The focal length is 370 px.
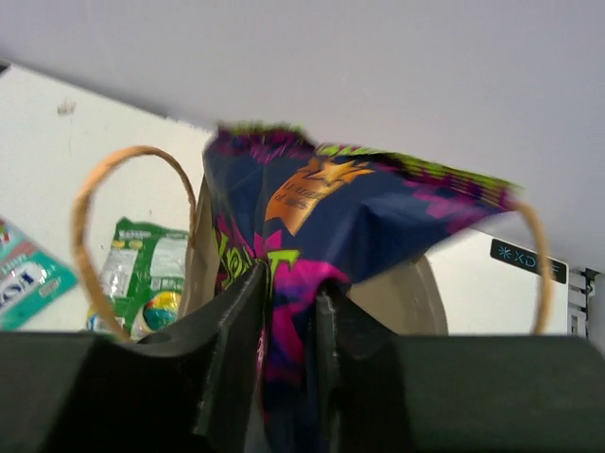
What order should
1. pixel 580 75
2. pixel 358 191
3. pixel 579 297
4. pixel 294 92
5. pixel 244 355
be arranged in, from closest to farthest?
pixel 244 355 → pixel 358 191 → pixel 580 75 → pixel 294 92 → pixel 579 297

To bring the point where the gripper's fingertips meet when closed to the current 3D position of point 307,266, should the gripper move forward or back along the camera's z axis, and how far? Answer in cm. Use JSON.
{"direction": "back", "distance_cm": 2.8}

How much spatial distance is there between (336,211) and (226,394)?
0.073 meters

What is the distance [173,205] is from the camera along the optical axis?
0.541m

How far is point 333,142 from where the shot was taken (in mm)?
541

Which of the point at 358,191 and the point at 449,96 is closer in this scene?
the point at 358,191

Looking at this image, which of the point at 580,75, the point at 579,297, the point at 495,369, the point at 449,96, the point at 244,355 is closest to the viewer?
the point at 495,369

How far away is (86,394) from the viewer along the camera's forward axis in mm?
34

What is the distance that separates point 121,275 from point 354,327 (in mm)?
437

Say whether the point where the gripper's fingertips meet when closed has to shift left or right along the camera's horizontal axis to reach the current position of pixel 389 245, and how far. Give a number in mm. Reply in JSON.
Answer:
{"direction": "right", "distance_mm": 38}

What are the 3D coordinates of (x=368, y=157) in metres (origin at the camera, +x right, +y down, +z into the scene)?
(0.028, -0.032, 0.157)

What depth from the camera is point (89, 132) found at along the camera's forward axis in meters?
0.598

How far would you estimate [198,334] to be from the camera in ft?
0.252

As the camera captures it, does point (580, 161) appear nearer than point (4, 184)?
Yes

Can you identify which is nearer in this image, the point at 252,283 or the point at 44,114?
the point at 252,283

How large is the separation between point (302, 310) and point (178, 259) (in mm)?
376

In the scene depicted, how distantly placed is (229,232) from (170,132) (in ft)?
1.623

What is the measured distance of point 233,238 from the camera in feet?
0.570

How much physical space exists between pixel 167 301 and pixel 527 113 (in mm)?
455

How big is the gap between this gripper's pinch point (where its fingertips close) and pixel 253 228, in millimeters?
24

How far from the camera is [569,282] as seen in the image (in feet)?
1.754

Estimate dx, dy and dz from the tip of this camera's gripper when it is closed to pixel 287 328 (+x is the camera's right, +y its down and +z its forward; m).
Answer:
(0.001, 0.015, -0.030)

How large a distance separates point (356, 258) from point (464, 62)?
0.337m

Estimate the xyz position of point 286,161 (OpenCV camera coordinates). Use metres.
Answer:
(-0.007, -0.032, 0.169)

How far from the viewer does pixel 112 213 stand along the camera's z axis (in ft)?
1.729

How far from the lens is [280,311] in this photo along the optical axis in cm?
12.0

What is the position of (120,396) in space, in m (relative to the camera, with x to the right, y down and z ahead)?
(-0.020, 0.018, 0.041)
